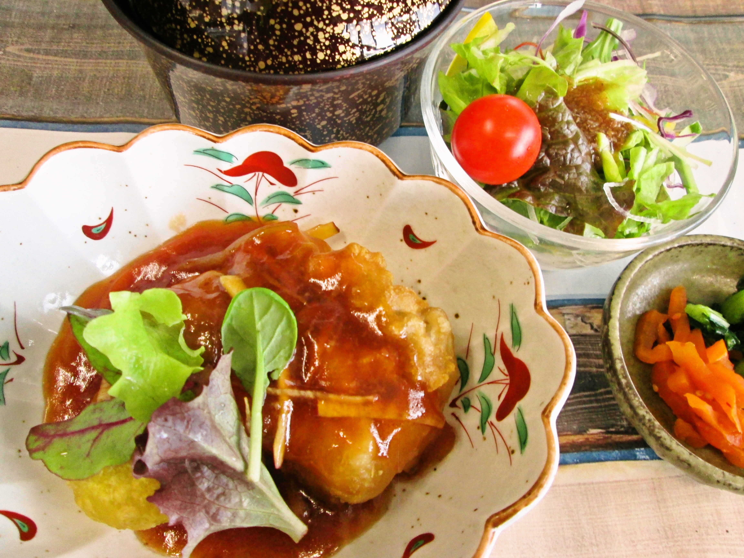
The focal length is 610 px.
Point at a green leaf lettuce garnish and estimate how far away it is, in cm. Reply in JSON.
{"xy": [259, 350], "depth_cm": 15.6}
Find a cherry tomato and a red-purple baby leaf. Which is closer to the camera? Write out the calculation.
Cherry tomato: pixel (496, 138), depth ≈ 20.9 cm
Red-purple baby leaf: pixel (85, 440), depth ≈ 15.9 cm
Comparison: 15.9 < 20.9
Closer to the camera: red-purple baby leaf
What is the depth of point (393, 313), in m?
0.180
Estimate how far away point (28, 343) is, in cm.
19.0
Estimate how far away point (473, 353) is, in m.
0.191
